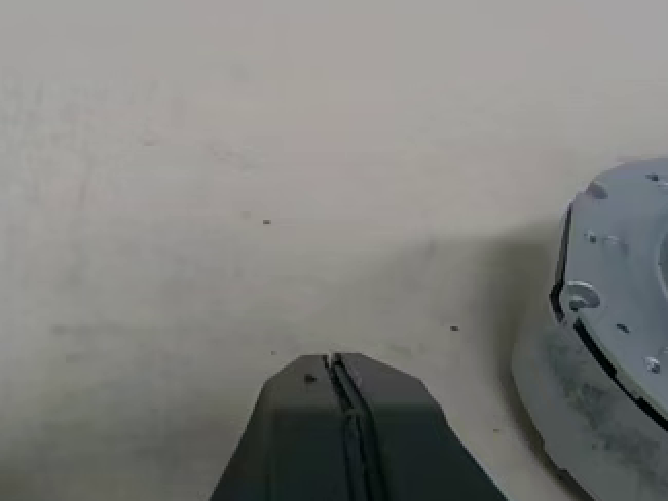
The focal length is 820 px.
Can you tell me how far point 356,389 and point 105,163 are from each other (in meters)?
0.14

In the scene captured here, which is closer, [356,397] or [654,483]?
[356,397]

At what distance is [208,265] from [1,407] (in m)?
0.06

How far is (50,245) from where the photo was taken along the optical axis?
0.18 meters

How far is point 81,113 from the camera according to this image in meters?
0.21

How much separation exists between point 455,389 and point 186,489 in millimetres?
60

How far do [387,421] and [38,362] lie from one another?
102mm

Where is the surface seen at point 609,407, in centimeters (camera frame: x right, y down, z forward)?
(4.7, 2.7, 14.0)

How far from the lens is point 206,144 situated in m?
0.21

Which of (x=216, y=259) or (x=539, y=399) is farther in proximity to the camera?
(x=216, y=259)

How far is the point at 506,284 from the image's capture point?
196 mm

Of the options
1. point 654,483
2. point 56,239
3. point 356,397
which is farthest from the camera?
point 56,239

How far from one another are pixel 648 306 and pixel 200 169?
11.1cm

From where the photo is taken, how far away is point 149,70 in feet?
0.78

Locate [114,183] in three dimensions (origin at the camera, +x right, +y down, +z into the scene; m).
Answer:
(-0.054, -0.016, 0.197)

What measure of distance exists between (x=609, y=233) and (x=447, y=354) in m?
0.04

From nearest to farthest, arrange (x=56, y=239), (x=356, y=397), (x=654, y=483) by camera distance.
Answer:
(x=356, y=397)
(x=654, y=483)
(x=56, y=239)

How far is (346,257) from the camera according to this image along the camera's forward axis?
193 mm

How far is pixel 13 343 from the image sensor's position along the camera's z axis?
0.15 m

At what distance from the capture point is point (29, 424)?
0.14 metres

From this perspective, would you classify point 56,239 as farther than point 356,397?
Yes

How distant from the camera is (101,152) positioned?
0.20 metres

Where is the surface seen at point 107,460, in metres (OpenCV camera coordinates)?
(-0.040, 0.038, 0.139)
